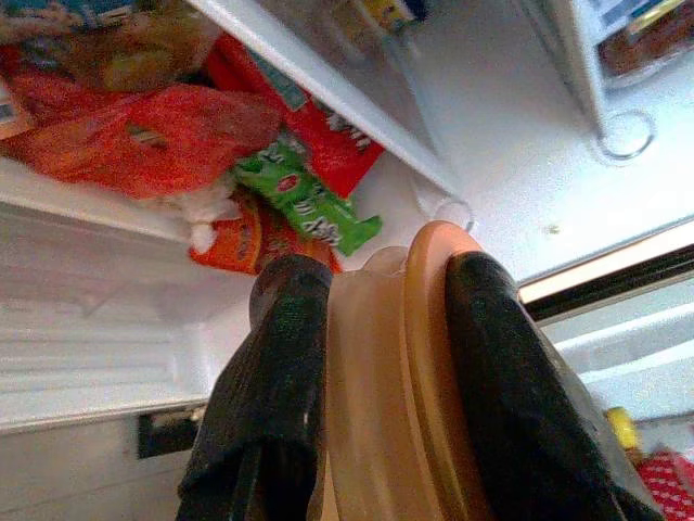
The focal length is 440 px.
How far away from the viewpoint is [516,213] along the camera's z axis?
1.535 feet

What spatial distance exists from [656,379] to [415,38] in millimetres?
444

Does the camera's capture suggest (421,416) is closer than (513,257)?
Yes

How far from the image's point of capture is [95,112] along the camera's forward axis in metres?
0.347

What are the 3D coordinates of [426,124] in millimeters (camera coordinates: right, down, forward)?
(88, -158, 511)

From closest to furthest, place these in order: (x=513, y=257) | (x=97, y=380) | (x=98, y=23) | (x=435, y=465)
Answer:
1. (x=435, y=465)
2. (x=98, y=23)
3. (x=513, y=257)
4. (x=97, y=380)

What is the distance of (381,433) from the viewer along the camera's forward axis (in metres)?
0.067

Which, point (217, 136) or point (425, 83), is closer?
point (217, 136)

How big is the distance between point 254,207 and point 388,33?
0.285 m

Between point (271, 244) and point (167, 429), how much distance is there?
0.435m

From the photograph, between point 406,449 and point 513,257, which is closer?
point 406,449

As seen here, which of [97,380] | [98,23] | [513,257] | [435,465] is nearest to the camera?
[435,465]

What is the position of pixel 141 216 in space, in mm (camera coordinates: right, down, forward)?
(-197, -41, 411)

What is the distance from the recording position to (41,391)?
0.543 m

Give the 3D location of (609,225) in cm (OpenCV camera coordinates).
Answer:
(25.5, -3.4, 43.0)

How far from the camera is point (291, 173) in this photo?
42.8 cm

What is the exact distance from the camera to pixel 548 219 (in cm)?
45.4

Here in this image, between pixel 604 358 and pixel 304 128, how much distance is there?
1.188 feet

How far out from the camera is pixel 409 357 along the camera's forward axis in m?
0.069

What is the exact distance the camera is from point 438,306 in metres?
0.078

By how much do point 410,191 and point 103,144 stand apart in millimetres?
314

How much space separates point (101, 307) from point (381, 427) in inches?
23.10

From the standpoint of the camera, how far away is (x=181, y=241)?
44.0 cm
